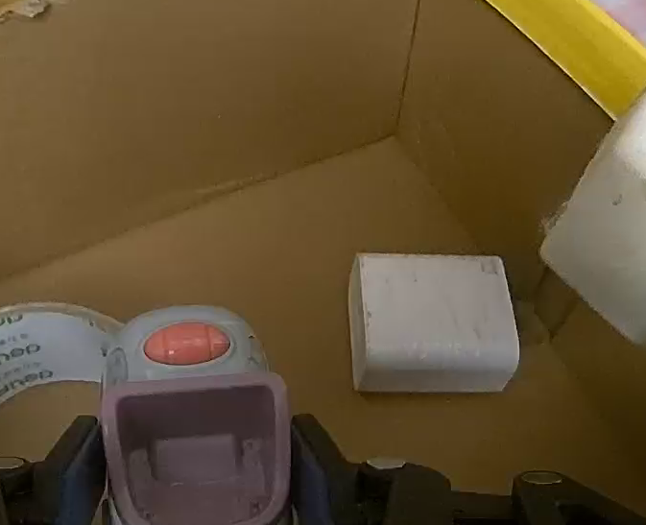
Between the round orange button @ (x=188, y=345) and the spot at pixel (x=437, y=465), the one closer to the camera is the round orange button @ (x=188, y=345).
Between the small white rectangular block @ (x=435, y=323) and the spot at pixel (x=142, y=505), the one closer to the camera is the spot at pixel (x=142, y=505).
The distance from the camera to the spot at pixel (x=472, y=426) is 23 centimetres.
